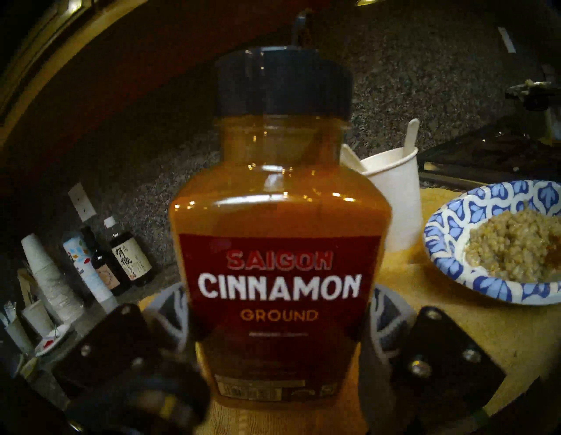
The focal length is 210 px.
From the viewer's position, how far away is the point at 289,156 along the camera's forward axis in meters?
0.073

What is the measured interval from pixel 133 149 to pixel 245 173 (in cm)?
62.6

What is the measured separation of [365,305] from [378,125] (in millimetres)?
592

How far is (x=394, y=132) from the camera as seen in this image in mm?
551

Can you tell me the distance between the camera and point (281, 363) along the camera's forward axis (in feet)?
0.281

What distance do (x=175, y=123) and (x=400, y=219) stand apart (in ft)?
1.832

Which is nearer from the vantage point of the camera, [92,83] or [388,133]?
[92,83]

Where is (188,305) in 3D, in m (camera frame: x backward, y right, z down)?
(-0.080, -0.036, 0.034)

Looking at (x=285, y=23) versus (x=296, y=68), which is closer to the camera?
(x=296, y=68)

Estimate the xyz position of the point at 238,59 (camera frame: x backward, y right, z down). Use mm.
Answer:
(-64, -14, -51)

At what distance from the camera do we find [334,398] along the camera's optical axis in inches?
3.81

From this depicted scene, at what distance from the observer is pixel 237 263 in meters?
0.071

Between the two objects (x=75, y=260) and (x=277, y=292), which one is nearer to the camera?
(x=277, y=292)

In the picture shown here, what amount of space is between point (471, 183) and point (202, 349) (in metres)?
0.427

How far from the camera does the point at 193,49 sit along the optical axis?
0.414m

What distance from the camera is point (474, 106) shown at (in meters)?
0.531

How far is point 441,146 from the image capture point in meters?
0.492
